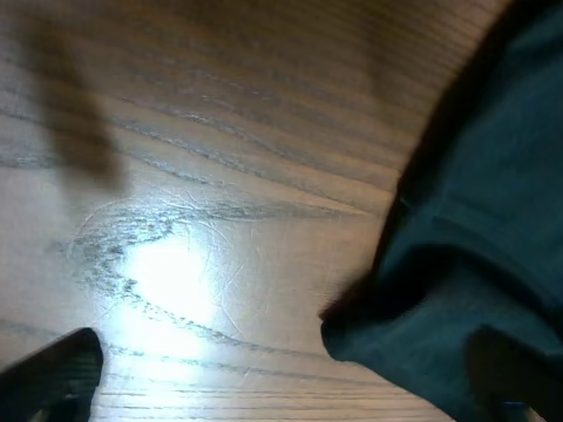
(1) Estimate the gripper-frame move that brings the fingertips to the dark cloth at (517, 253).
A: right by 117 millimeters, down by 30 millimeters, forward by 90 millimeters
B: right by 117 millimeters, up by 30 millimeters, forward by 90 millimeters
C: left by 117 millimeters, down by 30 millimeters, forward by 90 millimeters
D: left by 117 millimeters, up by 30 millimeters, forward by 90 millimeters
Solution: A
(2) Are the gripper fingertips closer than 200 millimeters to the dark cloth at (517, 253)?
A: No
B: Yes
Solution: B
